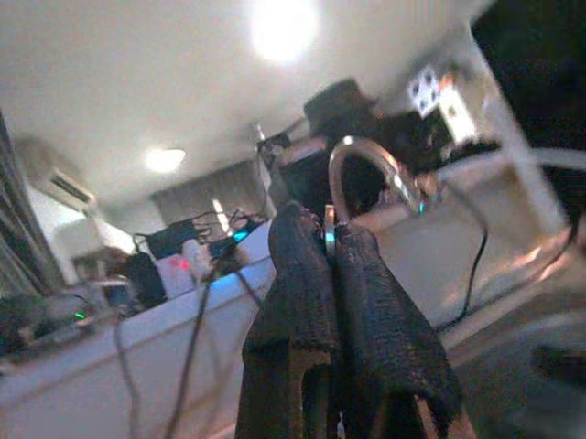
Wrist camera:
Input: What's the camera depth reading for the surface at (279, 286)?
Output: 2.8 inches
Input: How far into the scene is the surface at (287, 144), counting from the camera?
Output: 29.9 inches
Input: The thin shiny metal utensil at (330, 232) is less than 2 inches from camera, true? (Y/N)
Output: N
